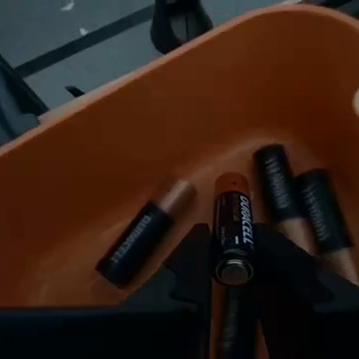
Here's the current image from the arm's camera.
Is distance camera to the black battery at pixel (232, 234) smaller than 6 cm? No.
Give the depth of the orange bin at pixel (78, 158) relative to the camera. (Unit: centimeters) 10.6 cm.
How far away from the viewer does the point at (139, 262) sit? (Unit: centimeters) 12.3 cm.
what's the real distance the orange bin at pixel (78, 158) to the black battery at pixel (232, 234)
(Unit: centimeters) 5.5 cm.
